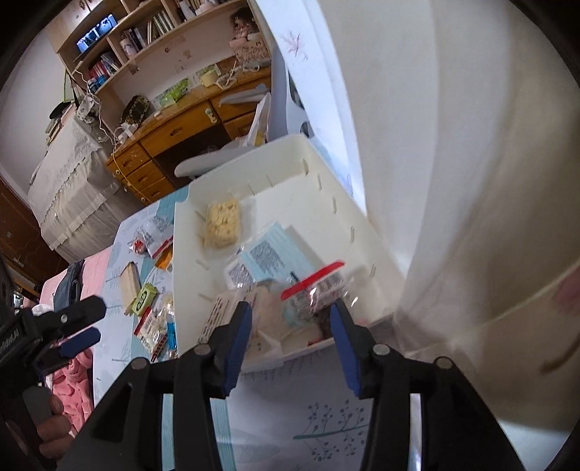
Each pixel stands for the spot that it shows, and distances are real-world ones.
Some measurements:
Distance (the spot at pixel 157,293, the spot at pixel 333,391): 360 mm
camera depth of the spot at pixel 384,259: 212 mm
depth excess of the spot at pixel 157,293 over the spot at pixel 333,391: 151 mm
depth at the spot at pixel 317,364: 248 mm
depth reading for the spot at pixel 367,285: 277 mm
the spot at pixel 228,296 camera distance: 248 mm
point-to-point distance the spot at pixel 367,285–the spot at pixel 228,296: 176 mm
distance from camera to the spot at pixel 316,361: 250 mm
